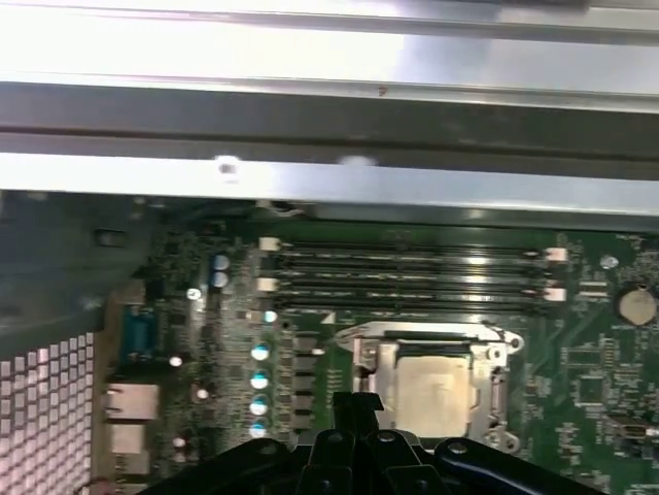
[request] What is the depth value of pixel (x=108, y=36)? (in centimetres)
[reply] 23.2 centimetres
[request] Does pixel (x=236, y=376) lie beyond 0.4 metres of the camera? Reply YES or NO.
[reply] NO
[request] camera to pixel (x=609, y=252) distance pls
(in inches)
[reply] 9.1 inches
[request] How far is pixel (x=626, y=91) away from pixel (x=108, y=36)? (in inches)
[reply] 12.4 inches
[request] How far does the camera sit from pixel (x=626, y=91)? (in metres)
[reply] 0.253 metres
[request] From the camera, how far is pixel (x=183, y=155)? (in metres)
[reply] 0.073 metres
